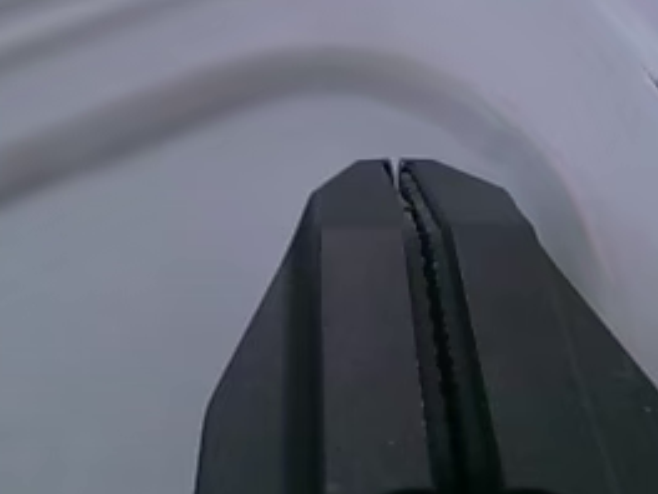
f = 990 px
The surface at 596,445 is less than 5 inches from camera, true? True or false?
True.
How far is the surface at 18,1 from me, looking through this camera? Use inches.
4 inches.
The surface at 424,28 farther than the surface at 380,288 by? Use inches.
2 inches.
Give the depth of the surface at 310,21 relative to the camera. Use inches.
5 inches.
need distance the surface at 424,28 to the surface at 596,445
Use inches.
3 inches.
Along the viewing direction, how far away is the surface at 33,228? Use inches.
4 inches.
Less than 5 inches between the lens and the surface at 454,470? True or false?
True.
